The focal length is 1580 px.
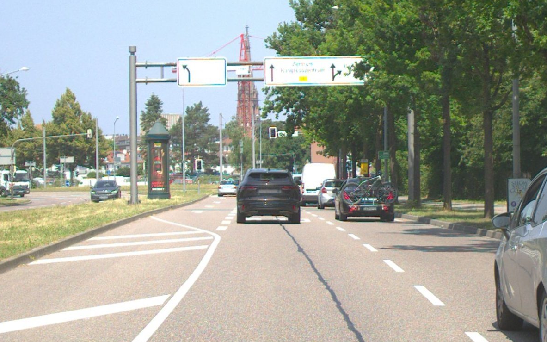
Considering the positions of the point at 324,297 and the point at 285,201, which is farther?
the point at 285,201

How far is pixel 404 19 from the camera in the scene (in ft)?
180

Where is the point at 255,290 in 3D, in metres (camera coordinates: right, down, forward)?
(-0.22, 1.44, 19.28)

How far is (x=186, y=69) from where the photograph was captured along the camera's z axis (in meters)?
70.2

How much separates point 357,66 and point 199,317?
5518 cm

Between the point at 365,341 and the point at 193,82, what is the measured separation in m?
56.8

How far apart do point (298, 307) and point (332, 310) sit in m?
0.50

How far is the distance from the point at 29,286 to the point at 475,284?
18.4 feet

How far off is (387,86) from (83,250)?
43452 mm

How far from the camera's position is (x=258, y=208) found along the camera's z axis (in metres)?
46.7

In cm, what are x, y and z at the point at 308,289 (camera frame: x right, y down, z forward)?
(43, 144, 1928)

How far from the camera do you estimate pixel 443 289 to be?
1952 centimetres

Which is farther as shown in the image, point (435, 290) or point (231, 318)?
point (435, 290)

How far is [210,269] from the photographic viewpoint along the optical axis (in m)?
23.1

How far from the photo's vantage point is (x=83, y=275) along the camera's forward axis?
854 inches

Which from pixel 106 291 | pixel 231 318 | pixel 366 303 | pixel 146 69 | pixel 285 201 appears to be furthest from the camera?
pixel 146 69

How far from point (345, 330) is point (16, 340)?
3064 mm

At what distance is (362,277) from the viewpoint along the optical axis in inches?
844

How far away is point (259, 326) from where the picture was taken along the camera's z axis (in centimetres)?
1487

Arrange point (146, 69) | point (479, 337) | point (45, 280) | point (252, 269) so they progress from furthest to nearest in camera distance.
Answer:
point (146, 69) > point (252, 269) > point (45, 280) > point (479, 337)

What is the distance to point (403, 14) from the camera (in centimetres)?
5363

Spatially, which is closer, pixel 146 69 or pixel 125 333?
pixel 125 333

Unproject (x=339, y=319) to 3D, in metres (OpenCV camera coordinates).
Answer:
(0.65, 1.44, 15.55)
